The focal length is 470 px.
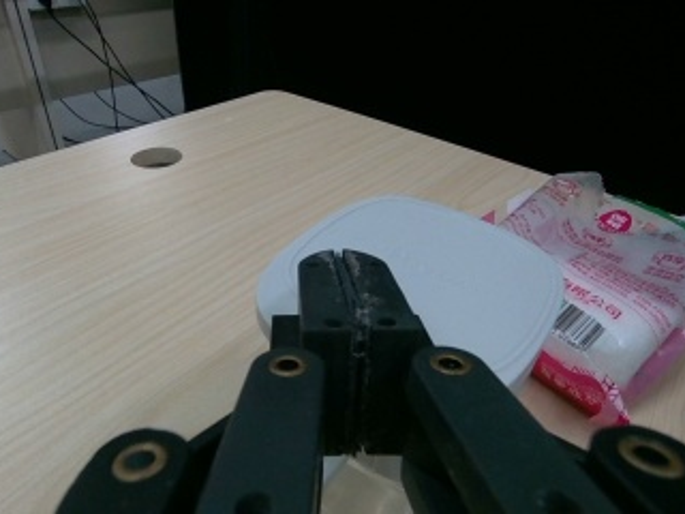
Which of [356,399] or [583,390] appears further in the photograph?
[583,390]

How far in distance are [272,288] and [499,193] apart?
366 mm

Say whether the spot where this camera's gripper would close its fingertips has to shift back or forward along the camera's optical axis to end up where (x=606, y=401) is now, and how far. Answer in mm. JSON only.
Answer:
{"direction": "forward", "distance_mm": 105}

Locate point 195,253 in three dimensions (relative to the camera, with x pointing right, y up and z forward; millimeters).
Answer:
(-104, 2, 322)

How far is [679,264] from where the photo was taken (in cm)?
28.8

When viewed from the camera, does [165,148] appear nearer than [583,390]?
No

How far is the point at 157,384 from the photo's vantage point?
22.9 cm

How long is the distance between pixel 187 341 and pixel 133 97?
1.709 meters

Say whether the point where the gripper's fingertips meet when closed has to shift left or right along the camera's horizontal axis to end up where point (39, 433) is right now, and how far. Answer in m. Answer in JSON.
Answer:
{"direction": "left", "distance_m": 0.138}

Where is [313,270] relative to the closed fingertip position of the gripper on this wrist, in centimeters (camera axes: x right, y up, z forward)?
(-0.6, 0.4, -0.7)

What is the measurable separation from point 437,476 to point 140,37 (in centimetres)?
184.5

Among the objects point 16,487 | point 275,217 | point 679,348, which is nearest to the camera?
point 16,487

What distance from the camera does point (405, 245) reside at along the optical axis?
141 millimetres

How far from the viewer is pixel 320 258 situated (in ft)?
0.387

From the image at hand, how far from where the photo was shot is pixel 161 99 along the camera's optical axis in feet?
5.734

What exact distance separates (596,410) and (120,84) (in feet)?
5.826

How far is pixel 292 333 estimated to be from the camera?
0.091 meters

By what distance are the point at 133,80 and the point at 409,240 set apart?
1767 millimetres

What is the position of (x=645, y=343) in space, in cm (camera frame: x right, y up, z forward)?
(15.0, -4.3, 24.3)

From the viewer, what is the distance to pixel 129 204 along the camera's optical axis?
367mm

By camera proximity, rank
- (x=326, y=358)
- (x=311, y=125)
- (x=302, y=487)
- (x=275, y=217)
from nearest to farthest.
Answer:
(x=302, y=487) < (x=326, y=358) < (x=275, y=217) < (x=311, y=125)

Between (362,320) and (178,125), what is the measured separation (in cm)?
50.0

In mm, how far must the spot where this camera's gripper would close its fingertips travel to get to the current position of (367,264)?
9

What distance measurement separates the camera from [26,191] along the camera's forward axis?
368 mm

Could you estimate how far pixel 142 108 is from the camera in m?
1.717

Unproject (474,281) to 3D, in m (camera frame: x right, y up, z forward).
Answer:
(0.035, -0.007, 0.127)

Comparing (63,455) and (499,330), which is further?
(63,455)
